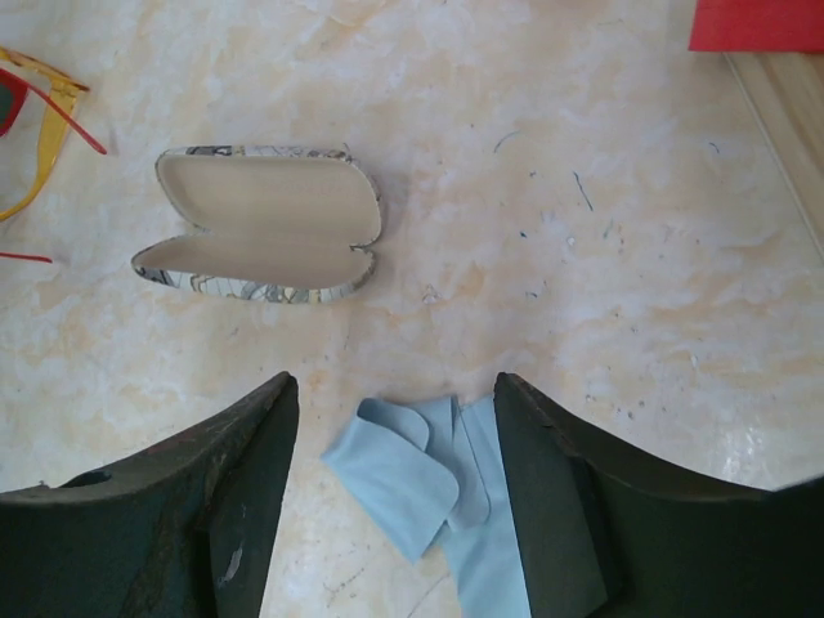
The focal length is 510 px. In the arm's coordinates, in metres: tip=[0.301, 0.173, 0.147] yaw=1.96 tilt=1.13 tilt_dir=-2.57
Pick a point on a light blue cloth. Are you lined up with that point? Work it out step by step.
Light blue cloth: pixel (421, 464)
Spot straight below the gripper: (491, 402)
Error right in the picture: about -0.035 m
Error up in the picture: about -0.032 m
Picture right, in the arm's axes = (cos(yaw), sin(yaw)) = (cos(1.96), sin(1.96)) = (-0.379, 0.925)
Picture up, in the arm's axes = (-sin(yaw), cos(yaw)) = (-0.925, -0.379)
Move = error right * picture right + error up * picture up = -0.035 * (-0.379, 0.925) + (-0.032) * (-0.925, -0.379) = (0.043, -0.020) m
Target = tip + move = (0.301, 0.173) + (0.043, -0.020) = (0.344, 0.153) m
Distance to move = sqrt(0.043^2 + (-0.020)^2) = 0.047 m
Lined up (within 0.02 m)? 0.047 >= 0.02, so no
